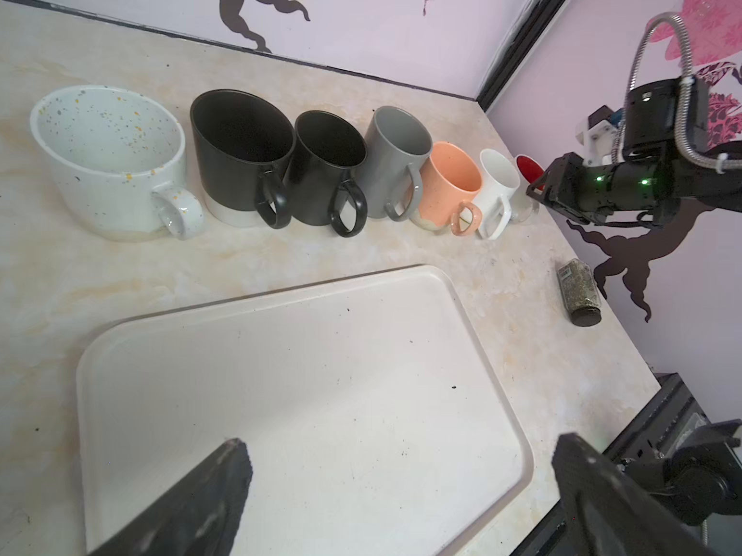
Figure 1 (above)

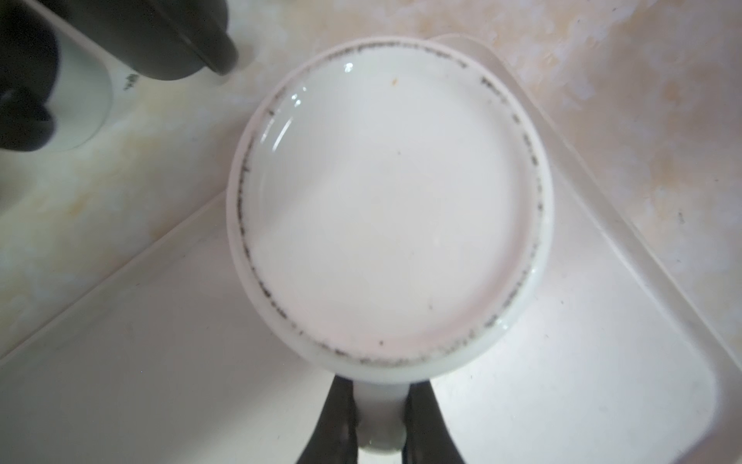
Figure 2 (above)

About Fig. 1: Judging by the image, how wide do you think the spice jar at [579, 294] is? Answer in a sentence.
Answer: The width of the spice jar at [579, 294] is 0.061 m.
